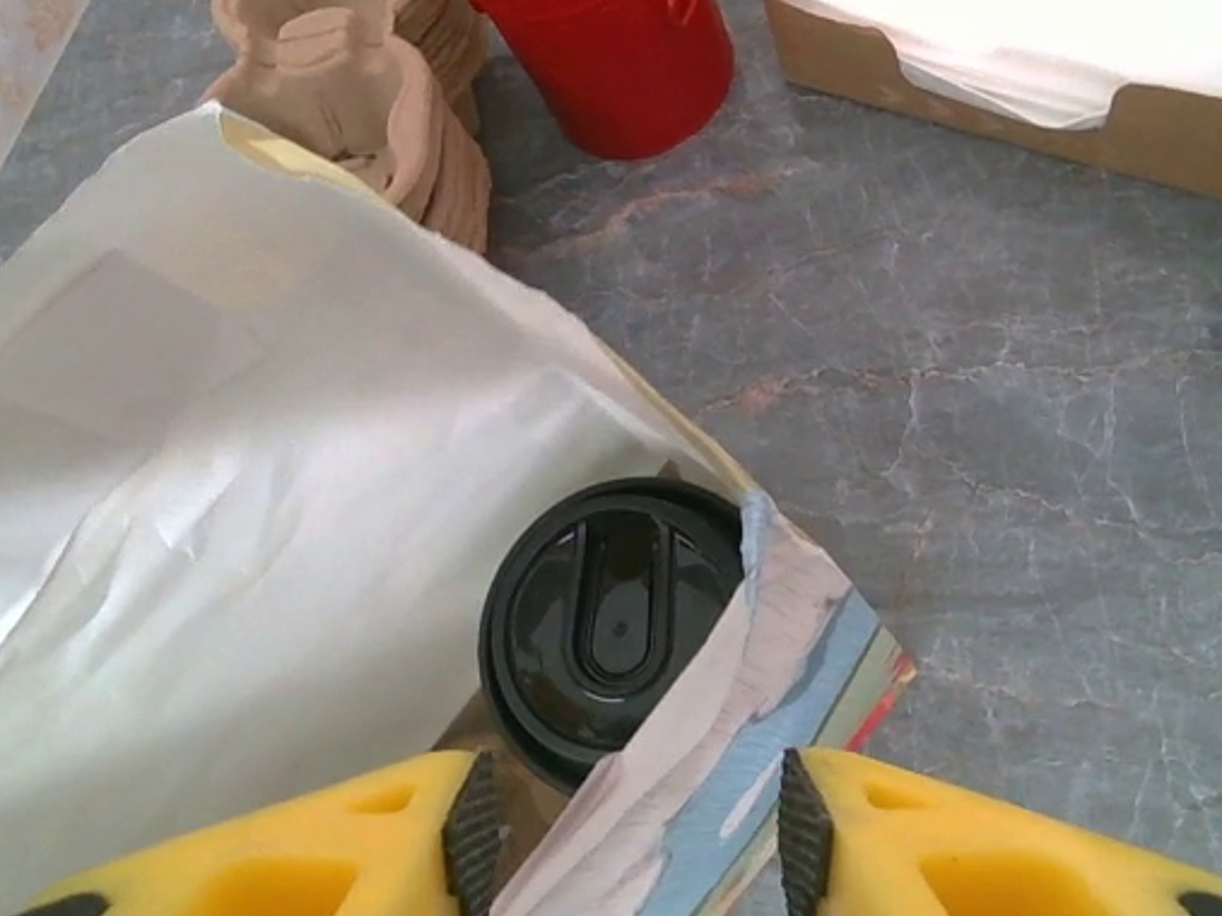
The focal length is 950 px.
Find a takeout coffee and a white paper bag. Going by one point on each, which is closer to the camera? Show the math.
Takeout coffee: pixel (608, 625), depth ≈ 24.5 cm
White paper bag: pixel (215, 492), depth ≈ 21.9 cm
Depths: 21.9 < 24.5
Answer: white paper bag
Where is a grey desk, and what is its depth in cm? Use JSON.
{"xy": [1107, 468], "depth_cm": 33.6}
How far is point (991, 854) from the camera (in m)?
0.070
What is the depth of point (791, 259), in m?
0.402
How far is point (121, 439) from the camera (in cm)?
19.8
